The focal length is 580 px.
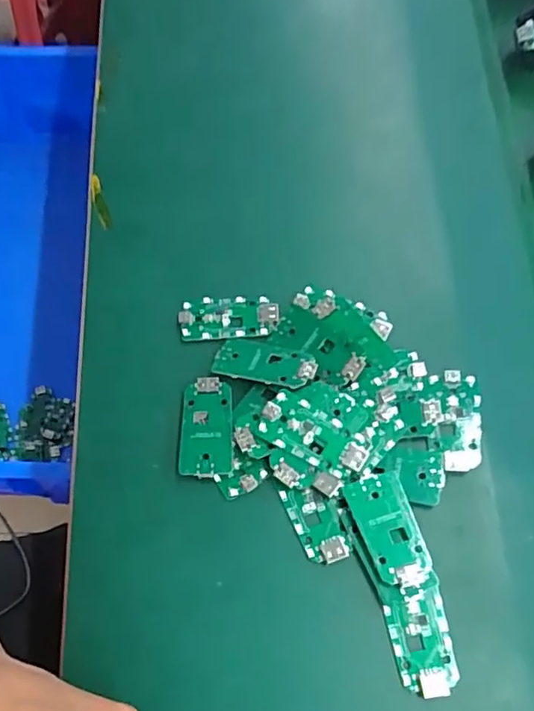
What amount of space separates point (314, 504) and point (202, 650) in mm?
105

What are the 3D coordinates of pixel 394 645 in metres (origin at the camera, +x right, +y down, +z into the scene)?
(0.068, 0.157, 0.295)

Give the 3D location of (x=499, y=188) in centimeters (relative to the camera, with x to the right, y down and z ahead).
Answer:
(16.9, -11.4, 49.2)

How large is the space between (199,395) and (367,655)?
17.9 centimetres

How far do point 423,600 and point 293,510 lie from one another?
0.282 ft

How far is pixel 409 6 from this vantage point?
1.895 feet

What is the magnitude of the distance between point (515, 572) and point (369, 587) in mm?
83

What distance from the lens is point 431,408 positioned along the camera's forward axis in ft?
1.193

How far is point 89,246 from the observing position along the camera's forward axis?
17.67 inches

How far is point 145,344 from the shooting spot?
1.321 ft

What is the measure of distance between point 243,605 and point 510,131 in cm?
41.6

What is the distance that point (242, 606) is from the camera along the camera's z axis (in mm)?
305

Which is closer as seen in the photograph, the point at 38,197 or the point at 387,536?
the point at 387,536

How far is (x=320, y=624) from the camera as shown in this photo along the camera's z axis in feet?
0.987

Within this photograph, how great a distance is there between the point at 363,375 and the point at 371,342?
0.078 feet

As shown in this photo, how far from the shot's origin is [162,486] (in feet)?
1.106

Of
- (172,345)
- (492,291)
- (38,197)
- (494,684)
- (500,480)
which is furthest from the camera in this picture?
(38,197)

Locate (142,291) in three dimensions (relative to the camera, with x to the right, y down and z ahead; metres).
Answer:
(-0.092, -0.040, 0.433)

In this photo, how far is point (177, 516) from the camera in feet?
1.076

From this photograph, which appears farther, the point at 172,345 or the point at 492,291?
the point at 492,291

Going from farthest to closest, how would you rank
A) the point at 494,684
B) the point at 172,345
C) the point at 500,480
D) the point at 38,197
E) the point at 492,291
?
1. the point at 38,197
2. the point at 492,291
3. the point at 172,345
4. the point at 500,480
5. the point at 494,684

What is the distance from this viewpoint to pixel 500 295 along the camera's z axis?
454mm
